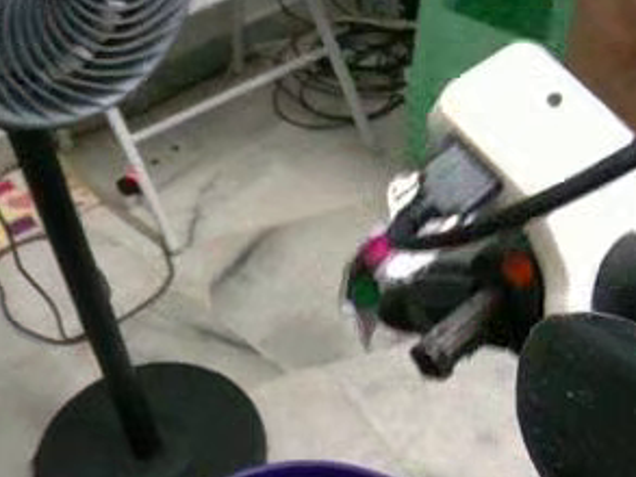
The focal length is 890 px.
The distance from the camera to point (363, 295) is 34 cm.
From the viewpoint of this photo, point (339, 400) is 111 cm away.
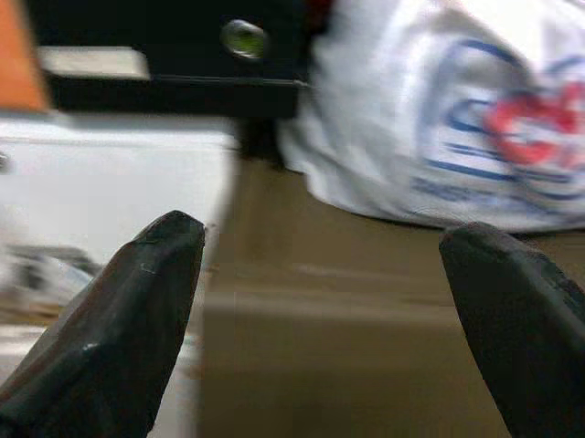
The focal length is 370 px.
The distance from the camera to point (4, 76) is 30 cm.
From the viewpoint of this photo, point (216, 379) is 22 cm away.
